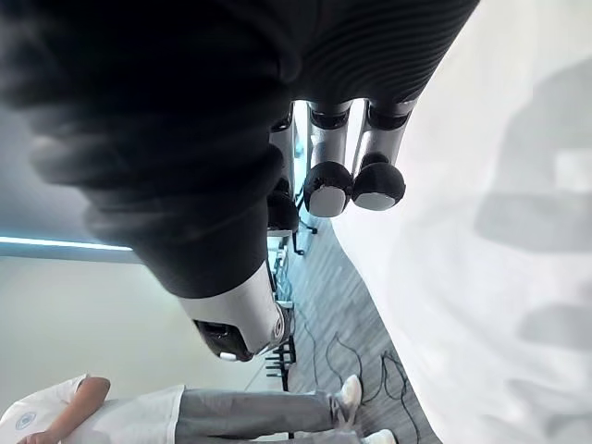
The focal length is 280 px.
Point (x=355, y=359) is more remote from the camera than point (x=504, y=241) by 111.9 cm.
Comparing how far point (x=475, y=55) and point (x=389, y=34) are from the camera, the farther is point (x=475, y=55).
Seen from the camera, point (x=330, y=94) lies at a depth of 8.4 cm.
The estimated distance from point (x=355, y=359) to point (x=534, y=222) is 129.1 cm.
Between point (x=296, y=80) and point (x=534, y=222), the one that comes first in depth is point (x=296, y=80).
